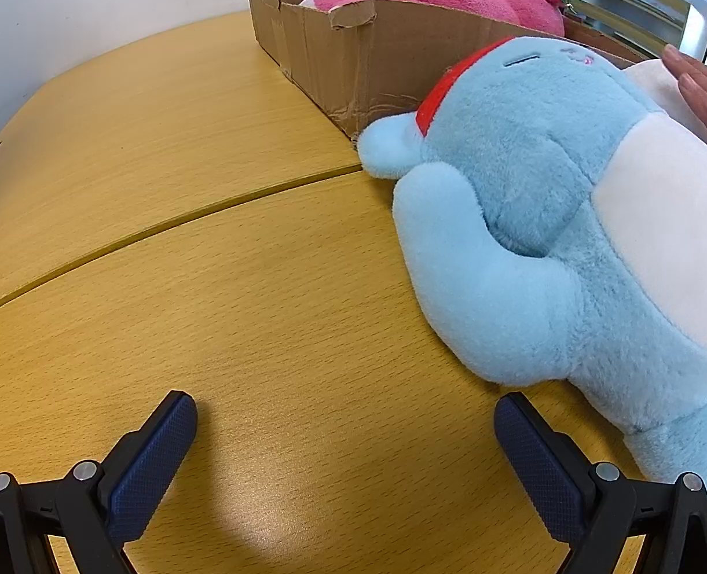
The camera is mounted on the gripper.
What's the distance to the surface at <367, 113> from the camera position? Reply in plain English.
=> The picture puts the surface at <367, 113> at a depth of 18.3 cm.
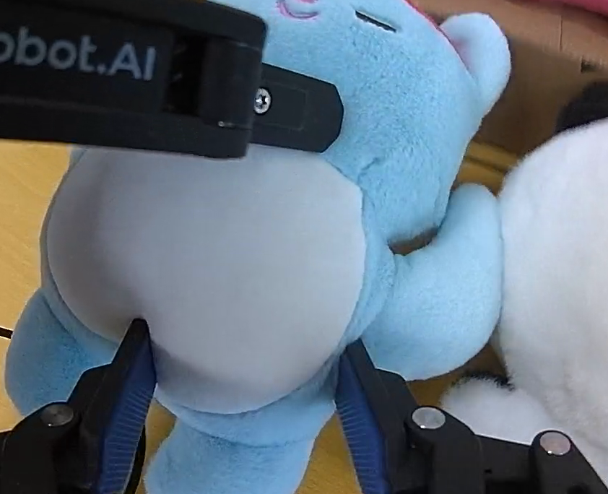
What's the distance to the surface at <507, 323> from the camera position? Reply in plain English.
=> The picture puts the surface at <507, 323> at a depth of 12.9 cm.
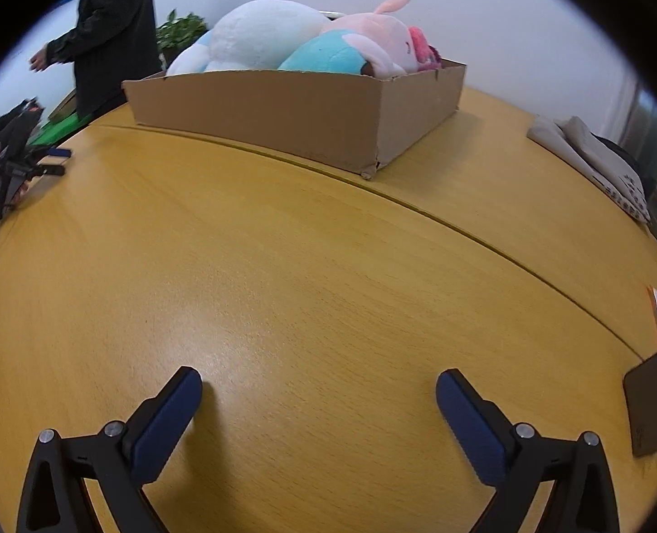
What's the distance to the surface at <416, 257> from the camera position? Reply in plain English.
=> The picture puts the surface at <416, 257> at a depth of 15.9 cm.
